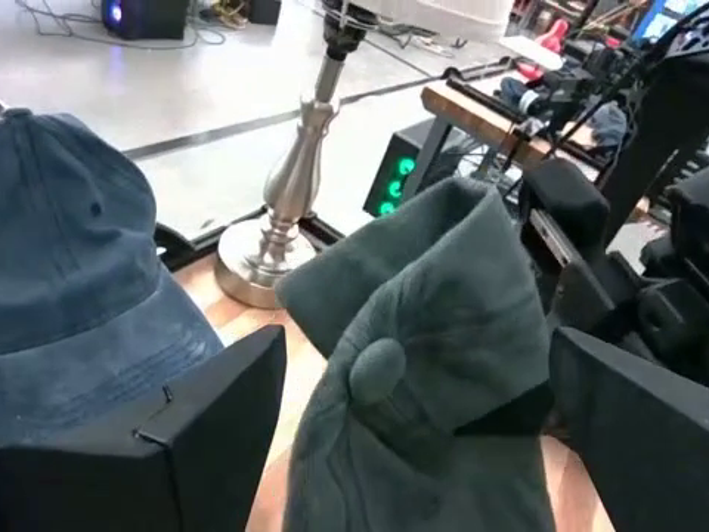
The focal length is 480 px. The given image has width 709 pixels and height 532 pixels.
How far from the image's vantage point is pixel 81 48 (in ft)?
9.34

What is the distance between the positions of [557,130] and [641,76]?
1.24m

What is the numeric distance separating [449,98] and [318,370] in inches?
54.99

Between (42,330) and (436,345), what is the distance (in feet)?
0.77

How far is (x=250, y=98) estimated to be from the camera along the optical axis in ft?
10.10

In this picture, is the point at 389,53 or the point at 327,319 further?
the point at 389,53

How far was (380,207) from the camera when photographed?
7.402 feet

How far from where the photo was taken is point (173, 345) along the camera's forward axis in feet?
0.97

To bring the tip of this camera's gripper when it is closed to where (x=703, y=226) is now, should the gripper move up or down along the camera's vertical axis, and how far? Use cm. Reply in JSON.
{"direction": "up", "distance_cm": 3.3}

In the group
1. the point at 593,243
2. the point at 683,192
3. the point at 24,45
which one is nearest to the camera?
the point at 683,192

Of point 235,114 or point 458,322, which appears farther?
point 235,114

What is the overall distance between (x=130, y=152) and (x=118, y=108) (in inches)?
16.72

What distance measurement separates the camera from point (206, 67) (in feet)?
10.54

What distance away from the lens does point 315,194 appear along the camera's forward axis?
0.53 m

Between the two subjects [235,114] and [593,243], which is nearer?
[593,243]

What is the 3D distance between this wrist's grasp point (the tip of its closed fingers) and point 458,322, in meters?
0.02

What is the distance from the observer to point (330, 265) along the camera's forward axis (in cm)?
15.3

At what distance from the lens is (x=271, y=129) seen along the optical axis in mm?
2860

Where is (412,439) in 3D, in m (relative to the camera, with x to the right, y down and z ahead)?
(0.017, 0.052, 0.141)

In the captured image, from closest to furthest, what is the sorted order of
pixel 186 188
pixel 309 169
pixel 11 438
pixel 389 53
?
1. pixel 11 438
2. pixel 309 169
3. pixel 186 188
4. pixel 389 53

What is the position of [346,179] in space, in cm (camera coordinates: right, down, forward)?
(-4.2, -47.6, 265.3)

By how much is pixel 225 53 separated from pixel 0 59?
1417 mm

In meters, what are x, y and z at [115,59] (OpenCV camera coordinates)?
(-1.414, -1.223, 2.882)

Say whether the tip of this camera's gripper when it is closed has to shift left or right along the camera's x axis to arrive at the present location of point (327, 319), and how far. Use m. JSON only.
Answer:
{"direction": "left", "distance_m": 0.023}

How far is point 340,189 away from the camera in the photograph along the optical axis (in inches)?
100.48

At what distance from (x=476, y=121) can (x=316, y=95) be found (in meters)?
1.30

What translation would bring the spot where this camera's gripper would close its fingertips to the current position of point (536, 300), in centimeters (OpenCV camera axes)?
(3.8, -1.0, 2.6)
